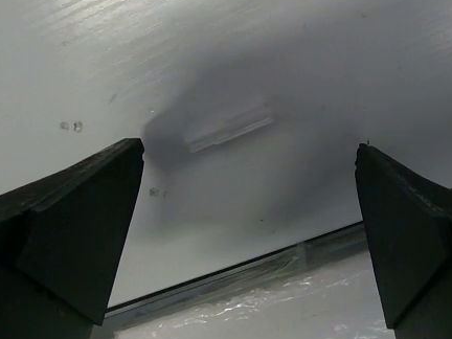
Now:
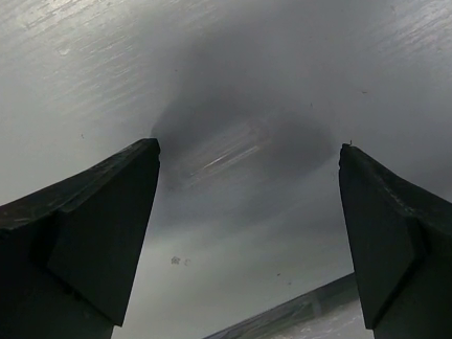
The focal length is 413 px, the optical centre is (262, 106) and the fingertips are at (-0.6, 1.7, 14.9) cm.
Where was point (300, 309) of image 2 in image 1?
[286, 265]
